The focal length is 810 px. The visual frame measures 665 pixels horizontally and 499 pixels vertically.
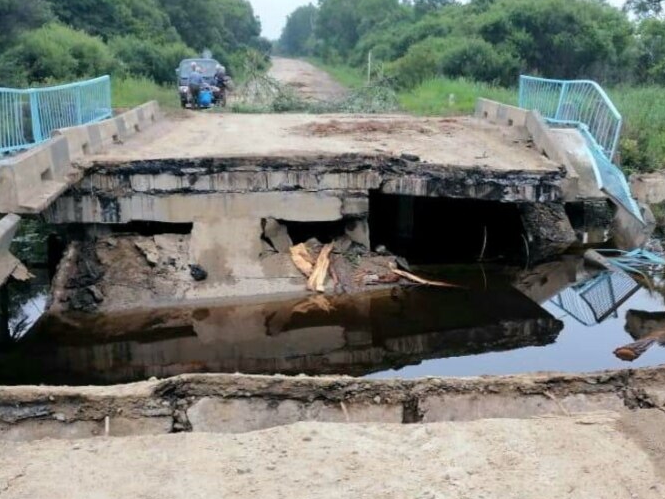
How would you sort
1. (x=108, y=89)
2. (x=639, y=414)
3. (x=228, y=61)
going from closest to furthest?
(x=639, y=414) < (x=108, y=89) < (x=228, y=61)

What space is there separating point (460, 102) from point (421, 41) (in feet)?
52.1

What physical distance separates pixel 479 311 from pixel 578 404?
5473 millimetres

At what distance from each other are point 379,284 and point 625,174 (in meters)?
4.97

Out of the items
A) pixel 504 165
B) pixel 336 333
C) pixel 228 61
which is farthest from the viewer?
pixel 228 61

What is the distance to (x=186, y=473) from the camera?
336cm

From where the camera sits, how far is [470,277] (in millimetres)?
10859

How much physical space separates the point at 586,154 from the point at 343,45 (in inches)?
2379

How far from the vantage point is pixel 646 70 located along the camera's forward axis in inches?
1048

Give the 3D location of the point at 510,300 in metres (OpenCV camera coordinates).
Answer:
(2.22, 0.64, 10.00)

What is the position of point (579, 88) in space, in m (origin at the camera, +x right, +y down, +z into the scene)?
(4.23, -2.76, 13.70)

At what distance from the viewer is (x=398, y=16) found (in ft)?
185

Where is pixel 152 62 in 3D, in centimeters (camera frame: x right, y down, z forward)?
(-749, -780, 3398)

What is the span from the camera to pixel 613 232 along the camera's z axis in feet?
39.4

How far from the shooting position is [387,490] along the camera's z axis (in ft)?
10.6

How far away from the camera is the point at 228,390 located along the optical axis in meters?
4.04

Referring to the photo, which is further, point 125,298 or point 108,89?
point 108,89

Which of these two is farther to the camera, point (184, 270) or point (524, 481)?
point (184, 270)

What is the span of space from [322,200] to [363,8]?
58.6 m

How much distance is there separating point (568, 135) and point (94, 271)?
7361mm

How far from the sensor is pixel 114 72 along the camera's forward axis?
94.5 ft

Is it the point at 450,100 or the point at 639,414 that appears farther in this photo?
the point at 450,100

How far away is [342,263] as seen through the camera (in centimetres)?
1051
